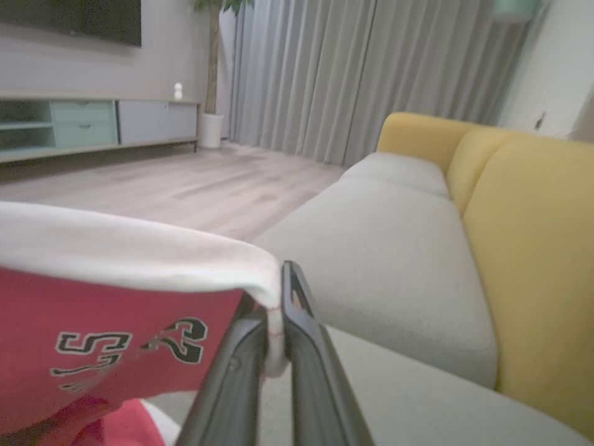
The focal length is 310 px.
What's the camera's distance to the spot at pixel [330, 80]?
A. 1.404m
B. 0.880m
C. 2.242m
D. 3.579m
D. 3.579m
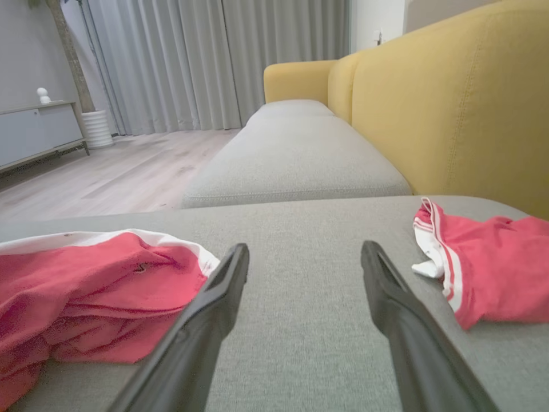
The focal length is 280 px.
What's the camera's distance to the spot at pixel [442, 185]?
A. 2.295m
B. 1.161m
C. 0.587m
C. 0.587m
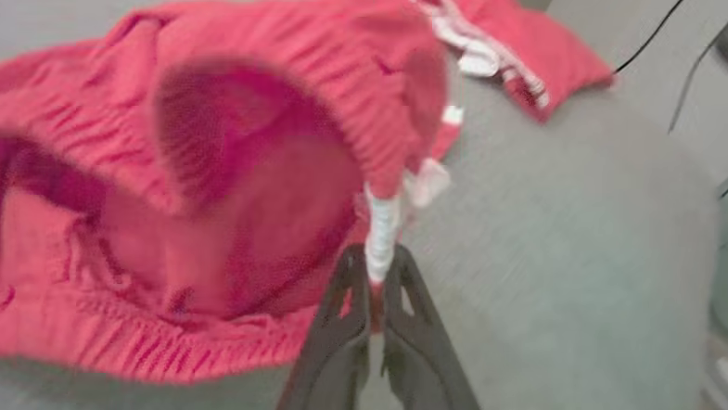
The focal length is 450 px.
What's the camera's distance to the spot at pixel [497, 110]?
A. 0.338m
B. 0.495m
A. 0.338m
